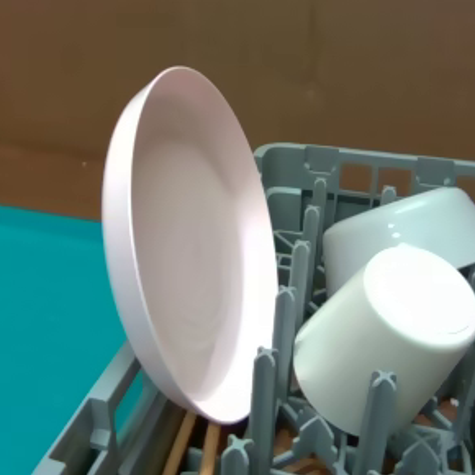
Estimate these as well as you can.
If you measured the white cup located at [397, 323] with a tape, what would you get along its longest side? No need to be exact. Reply in plain English.

I'd put the white cup located at [397, 323] at 4 inches.

What's the as-the-crow-flies distance from the wooden chopstick located at [179, 447] to the plate located at [190, 249]? No need to be exact. Reply in plain English.

Roughly 4 inches in a straight line.

How far off is the wooden chopstick located at [179, 447] from whoever took this picture? No need to be exact. Reply in plain English.

That's 11 inches.

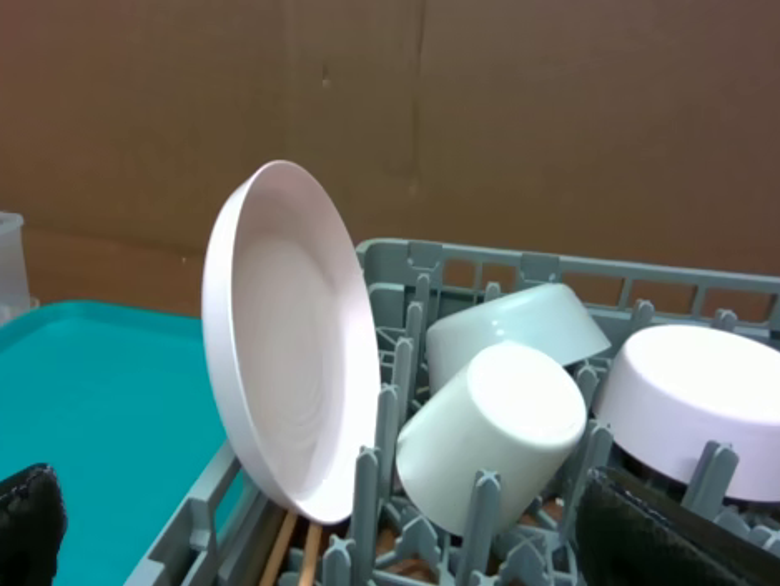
What's the as-the-crow-flies distance from the dish rack located at [202, 563] to the white cup located at [501, 422]? No need to be exact. Reply in plain English.

Roughly 5 inches in a straight line.

How far off is the dish rack from whoever took this picture? No need to be exact. Reply in plain English.

That's 8 inches.

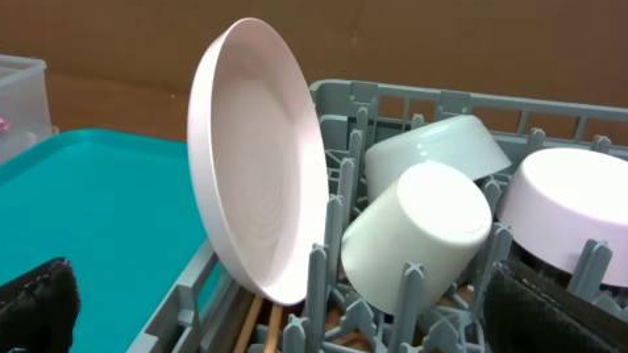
What's the as-the-crow-flies distance from the dish rack located at [187, 336] to the wooden chopstick located at [252, 316]? No need to be exact. Reply in plain English.

Roughly 3 inches in a straight line.

How far off is the dish rack from whoever took this picture? No need to be exact. Reply in plain English.

That's 8 inches.

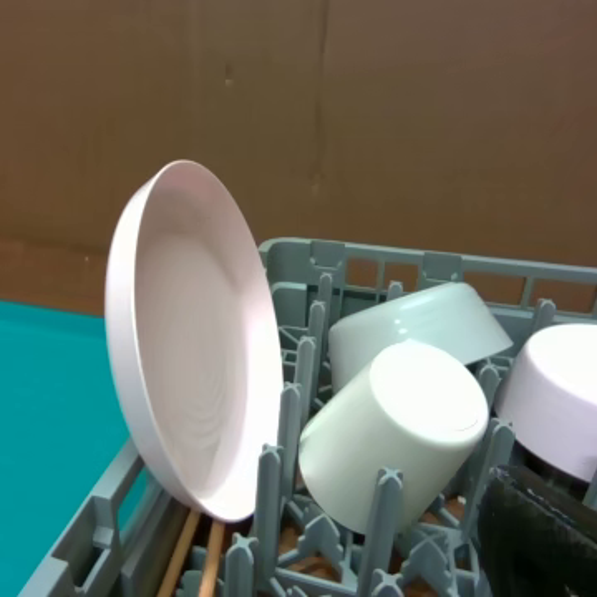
What's the as-the-crow-flies distance from the plate located at [194, 347] to the white cup located at [403, 420]? No need to be exact. Reply in plain English.

Roughly 5 inches in a straight line.

How far off is the white cup located at [403, 420] from whoever took this picture? No need to be exact. Reply in plain English.

That's 9 inches.

